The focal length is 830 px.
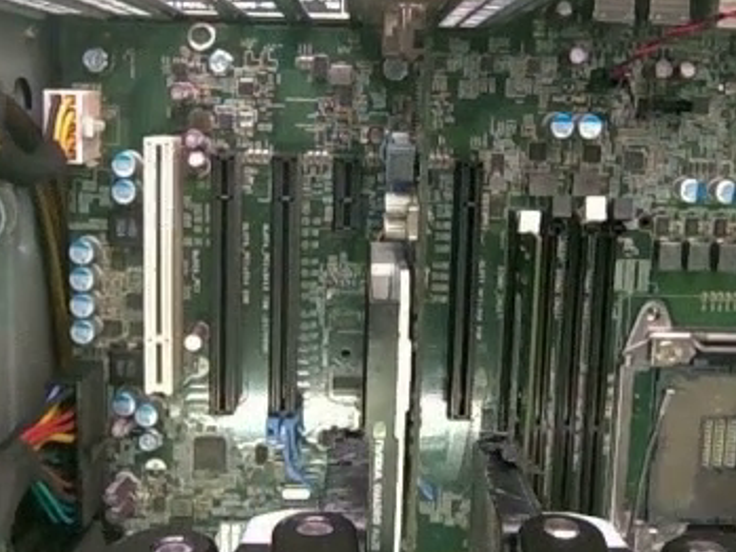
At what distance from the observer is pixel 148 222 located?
0.887 feet

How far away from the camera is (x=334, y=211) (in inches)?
11.06

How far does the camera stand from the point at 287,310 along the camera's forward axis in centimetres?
29.0

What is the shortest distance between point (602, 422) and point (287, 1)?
18.2cm

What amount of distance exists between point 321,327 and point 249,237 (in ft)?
0.131

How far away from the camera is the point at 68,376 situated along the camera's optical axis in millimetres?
278

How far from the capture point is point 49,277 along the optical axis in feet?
0.931

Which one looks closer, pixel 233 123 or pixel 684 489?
pixel 233 123

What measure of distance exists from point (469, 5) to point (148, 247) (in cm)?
13.4

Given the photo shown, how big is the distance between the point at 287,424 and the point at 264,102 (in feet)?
0.367

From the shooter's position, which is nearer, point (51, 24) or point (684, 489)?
point (51, 24)

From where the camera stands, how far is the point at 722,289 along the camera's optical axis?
0.290 metres

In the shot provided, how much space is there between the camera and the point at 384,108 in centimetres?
27.8

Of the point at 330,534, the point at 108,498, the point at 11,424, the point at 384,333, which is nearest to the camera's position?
the point at 330,534

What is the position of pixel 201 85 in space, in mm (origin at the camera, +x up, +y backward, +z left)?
(64, -275, 56)

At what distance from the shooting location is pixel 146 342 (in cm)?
27.9

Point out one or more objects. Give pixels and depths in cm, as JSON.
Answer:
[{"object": "gpu", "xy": [386, 409], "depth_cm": 21.9}, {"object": "green motherboard", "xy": [325, 112], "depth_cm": 27.7}, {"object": "square silver processor socket", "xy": [734, 437], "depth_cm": 30.0}]

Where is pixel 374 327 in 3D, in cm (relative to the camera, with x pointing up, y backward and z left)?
(-1.3, -21.8, -0.2)
